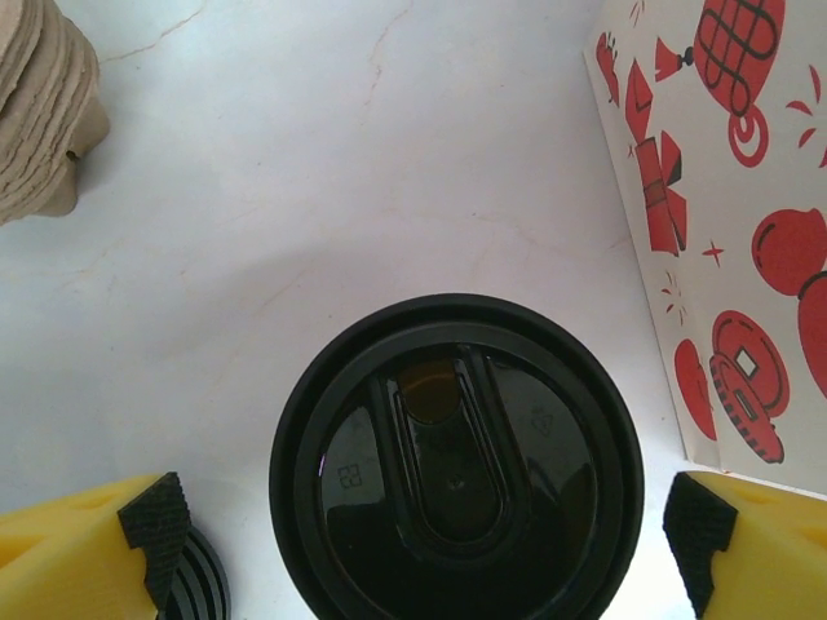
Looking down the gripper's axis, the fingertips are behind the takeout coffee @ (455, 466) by 1.8 cm.
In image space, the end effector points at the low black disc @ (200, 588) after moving down.
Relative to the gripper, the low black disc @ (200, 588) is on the left.
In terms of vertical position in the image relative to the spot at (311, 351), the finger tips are further down.
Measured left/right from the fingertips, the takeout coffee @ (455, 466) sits 0.7 cm to the right.
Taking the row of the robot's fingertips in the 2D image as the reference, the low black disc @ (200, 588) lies below it.
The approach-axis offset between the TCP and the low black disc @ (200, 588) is 5.5 cm.
